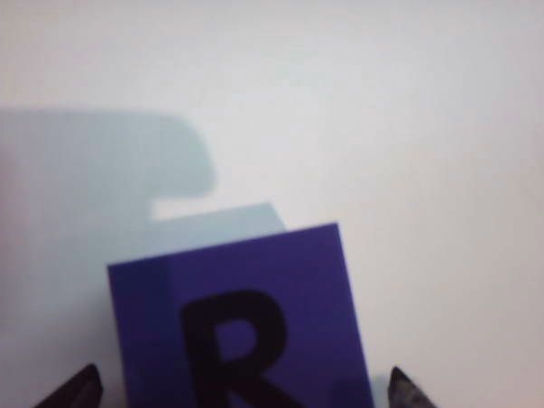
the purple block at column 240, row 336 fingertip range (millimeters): 17
